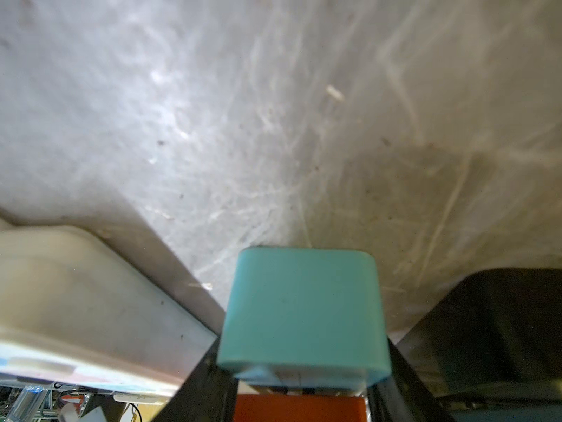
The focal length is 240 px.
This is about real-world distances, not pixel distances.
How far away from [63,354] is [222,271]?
4.4cm

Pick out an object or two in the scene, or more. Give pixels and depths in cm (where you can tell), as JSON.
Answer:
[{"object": "teal adapter", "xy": [302, 303], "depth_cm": 6.6}, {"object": "orange cube socket", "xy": [299, 407]}]

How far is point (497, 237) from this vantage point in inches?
2.34

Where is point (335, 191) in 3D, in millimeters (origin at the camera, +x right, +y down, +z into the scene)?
(13, -4, 54)

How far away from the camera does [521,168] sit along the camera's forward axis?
0.146ft

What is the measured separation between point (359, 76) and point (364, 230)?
38 mm

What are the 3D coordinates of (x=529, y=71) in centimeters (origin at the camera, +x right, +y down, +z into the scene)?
(3.9, -2.1, 3.4)

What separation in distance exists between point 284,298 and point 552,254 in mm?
78

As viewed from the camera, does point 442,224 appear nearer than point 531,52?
No

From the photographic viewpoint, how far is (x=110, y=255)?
0.260 feet

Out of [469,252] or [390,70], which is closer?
[390,70]

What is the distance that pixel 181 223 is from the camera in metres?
0.068

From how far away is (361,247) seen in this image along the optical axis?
70 millimetres

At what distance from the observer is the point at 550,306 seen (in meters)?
0.065

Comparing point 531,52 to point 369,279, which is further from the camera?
point 369,279

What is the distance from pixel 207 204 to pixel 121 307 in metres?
0.050

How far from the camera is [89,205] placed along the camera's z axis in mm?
65

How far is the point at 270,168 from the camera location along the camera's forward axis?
0.051 metres
